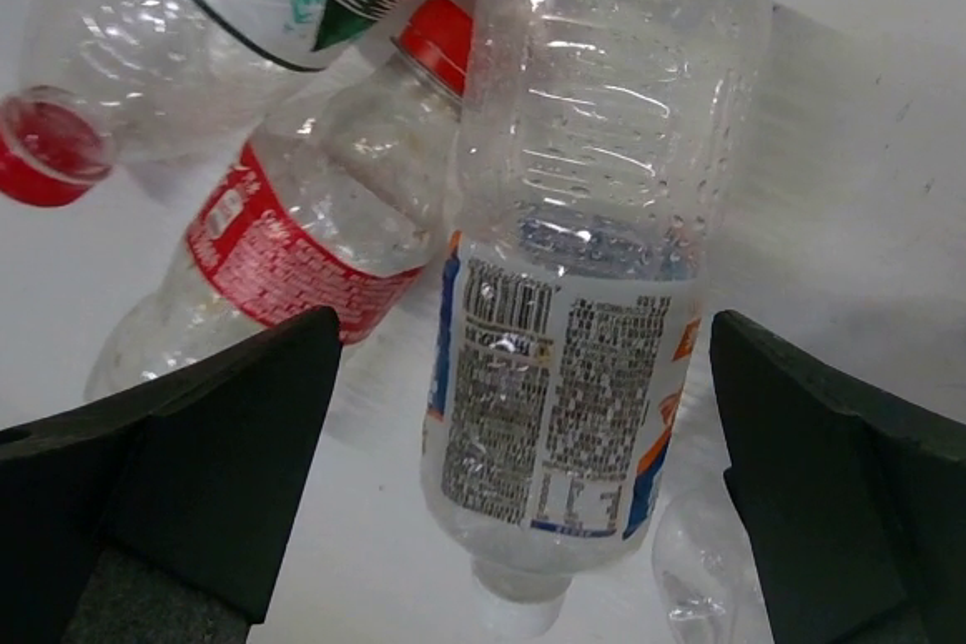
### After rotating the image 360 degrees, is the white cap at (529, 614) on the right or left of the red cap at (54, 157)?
Right

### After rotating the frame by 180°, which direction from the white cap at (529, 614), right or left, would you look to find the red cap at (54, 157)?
Right

